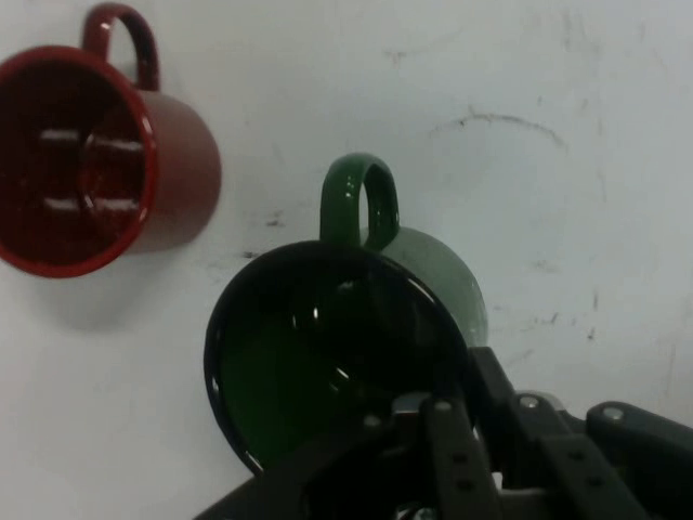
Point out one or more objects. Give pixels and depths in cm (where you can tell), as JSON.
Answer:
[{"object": "green mug", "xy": [326, 347]}, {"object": "red mug", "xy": [80, 164], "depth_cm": 36.4}]

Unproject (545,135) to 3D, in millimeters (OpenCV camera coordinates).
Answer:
(100, -62, 332)

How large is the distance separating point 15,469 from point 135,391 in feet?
0.333

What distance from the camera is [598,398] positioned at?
33.9cm

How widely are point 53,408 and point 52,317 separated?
2.24 inches

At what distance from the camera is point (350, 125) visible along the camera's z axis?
351mm

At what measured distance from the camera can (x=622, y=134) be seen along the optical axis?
1.065 ft

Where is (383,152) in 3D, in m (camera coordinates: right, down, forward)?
(0.019, -0.057, 0.348)

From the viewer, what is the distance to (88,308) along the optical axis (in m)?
0.394

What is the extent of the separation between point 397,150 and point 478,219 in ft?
0.183

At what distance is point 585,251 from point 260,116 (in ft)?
0.610

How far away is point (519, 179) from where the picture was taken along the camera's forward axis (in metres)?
0.336

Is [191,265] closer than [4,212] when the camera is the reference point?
No

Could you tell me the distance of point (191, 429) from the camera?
0.388 m

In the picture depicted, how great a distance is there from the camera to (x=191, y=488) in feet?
1.289

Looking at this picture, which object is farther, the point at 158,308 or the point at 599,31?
the point at 158,308

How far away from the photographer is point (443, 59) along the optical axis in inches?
13.31
